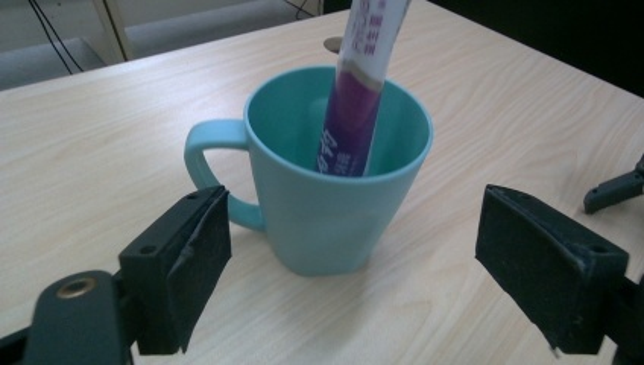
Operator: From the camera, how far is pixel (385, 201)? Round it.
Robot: 15cm or so.
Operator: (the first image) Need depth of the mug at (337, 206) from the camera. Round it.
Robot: 14cm or so.
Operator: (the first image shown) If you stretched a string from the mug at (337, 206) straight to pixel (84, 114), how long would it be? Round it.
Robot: Roughly 27cm.
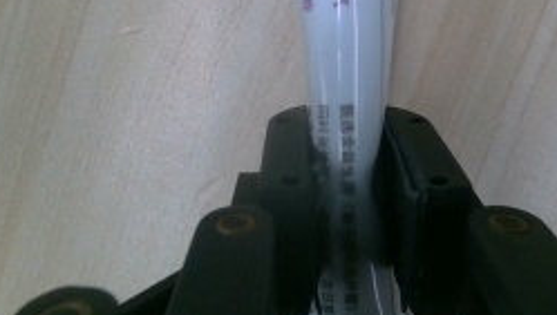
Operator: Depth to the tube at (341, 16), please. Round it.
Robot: It's roughly 8cm from the lens.
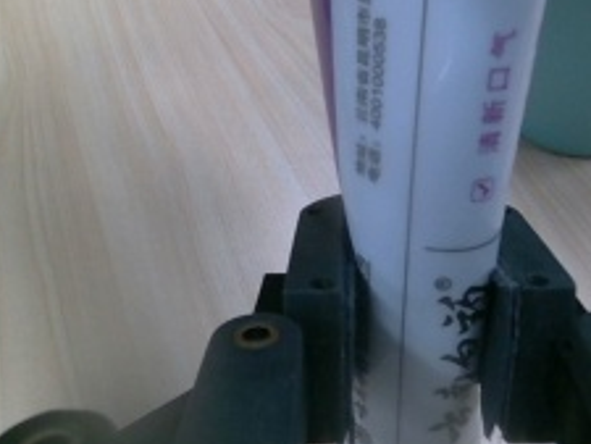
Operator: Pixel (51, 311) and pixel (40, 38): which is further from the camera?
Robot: Probably pixel (40, 38).
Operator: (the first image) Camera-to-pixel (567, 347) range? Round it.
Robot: That's 7cm.
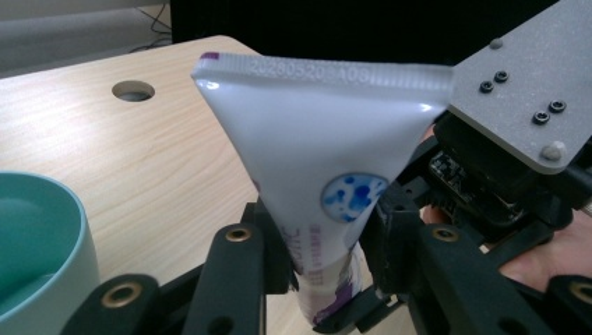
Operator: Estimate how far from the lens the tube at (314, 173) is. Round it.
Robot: It's 6cm away.
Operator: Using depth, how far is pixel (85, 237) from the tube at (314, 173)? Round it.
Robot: Looks like 14cm.
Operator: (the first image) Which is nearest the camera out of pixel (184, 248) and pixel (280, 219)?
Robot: Pixel (184, 248) sits closer.
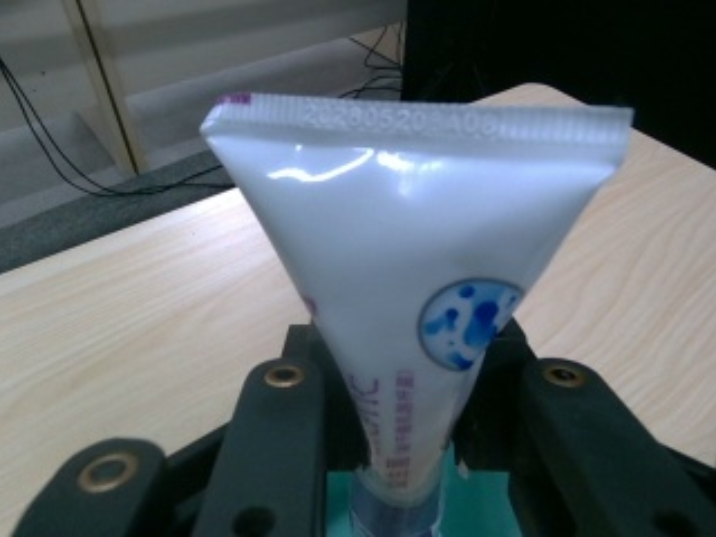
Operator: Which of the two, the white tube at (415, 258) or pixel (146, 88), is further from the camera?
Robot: Pixel (146, 88), I'd say.
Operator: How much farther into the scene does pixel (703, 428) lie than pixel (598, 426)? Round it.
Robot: Something like 21cm.
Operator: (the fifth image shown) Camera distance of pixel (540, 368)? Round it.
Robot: Pixel (540, 368) sits about 8cm away.
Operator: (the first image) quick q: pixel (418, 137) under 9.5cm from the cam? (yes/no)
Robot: No
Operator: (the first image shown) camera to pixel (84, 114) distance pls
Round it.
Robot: Maybe 28cm.
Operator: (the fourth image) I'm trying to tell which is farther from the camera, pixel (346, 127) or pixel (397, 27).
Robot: It's pixel (397, 27).
